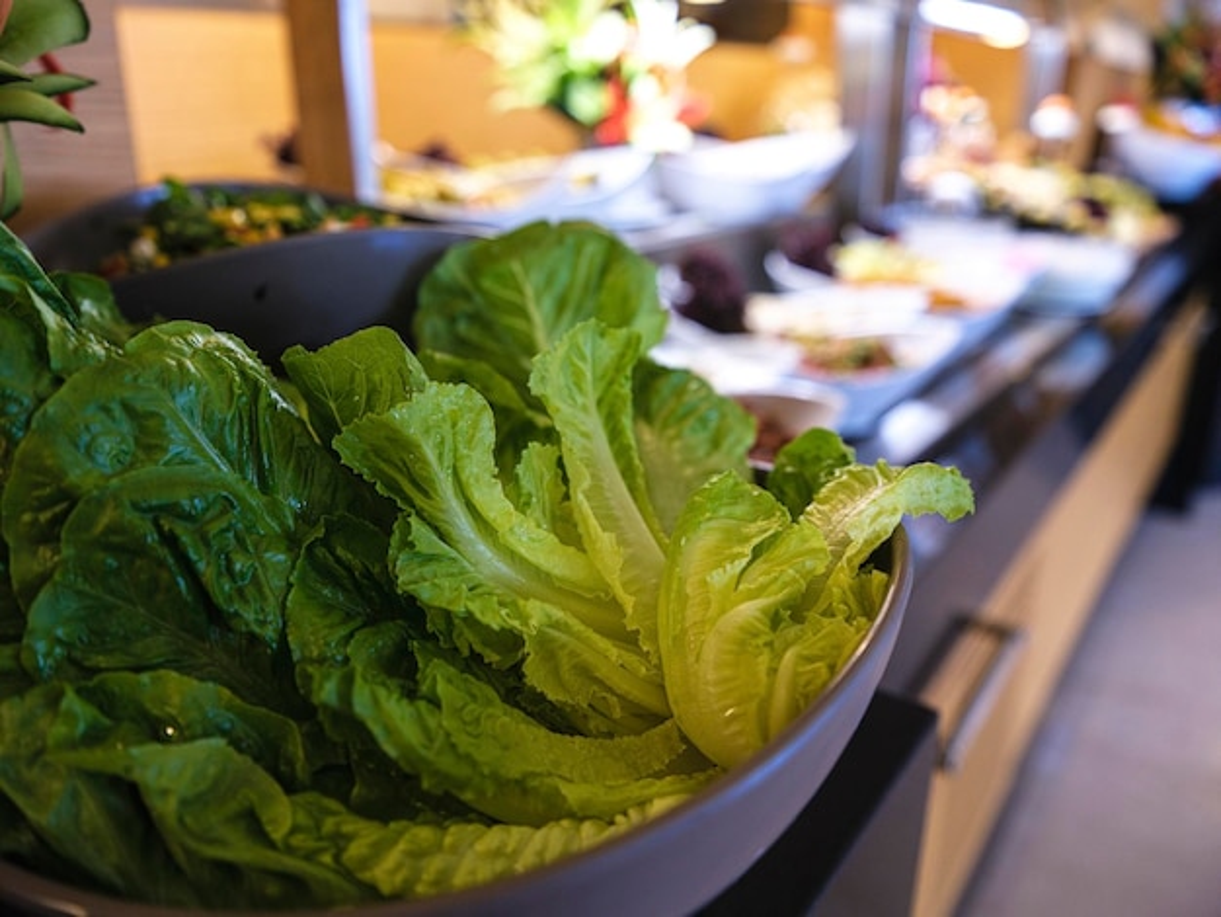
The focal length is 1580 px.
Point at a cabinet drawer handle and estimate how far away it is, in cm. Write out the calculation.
Location: (970, 683)
Opposite edges: (941, 767), (993, 623)
Span in pixels = √((993 - 941)² + (767 - 623)²) = 153 px
True span ≈ 12.7 cm
Depth = focal length × true span / span in pixels = 1580 × 12.7 / 153 = 131.2 cm
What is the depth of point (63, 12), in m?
0.84
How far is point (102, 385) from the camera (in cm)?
72.7
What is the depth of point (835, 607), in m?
0.78
